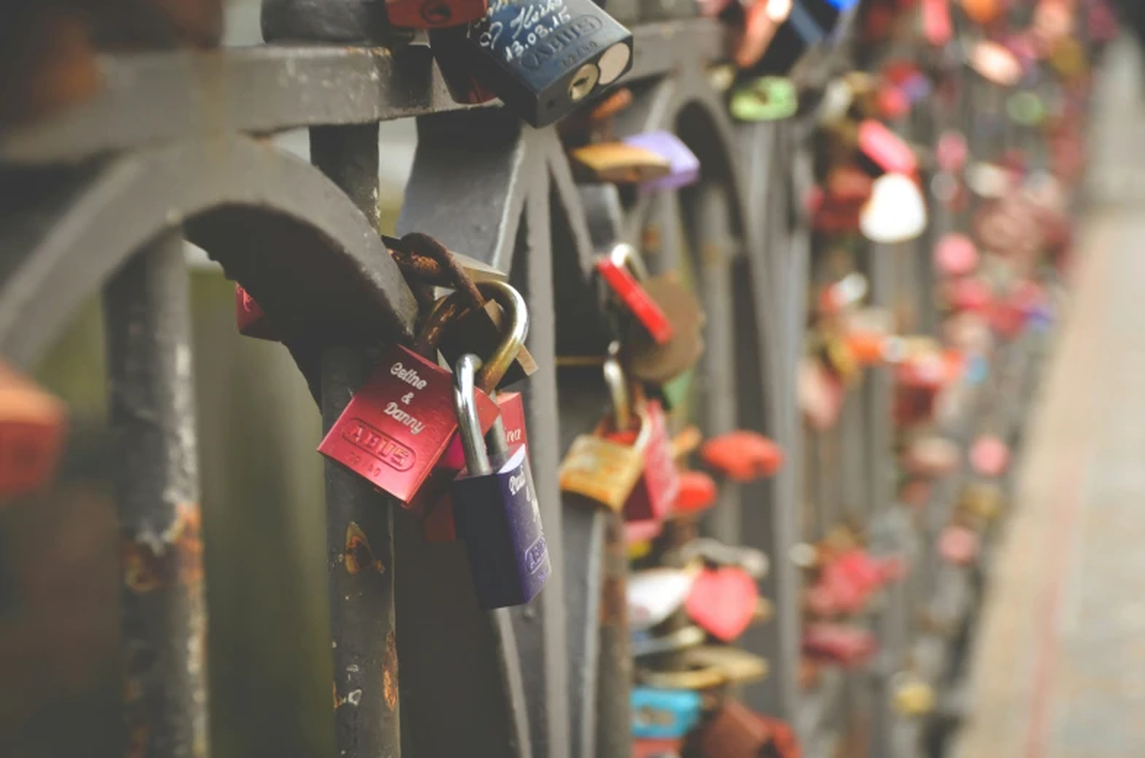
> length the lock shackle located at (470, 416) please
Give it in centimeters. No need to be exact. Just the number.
4
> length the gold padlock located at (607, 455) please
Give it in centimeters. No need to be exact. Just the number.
5
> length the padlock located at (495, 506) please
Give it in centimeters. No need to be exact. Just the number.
8
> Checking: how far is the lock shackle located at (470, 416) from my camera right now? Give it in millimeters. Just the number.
709
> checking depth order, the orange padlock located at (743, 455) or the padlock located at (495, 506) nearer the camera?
padlock
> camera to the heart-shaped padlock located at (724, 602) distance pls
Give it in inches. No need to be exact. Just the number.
44
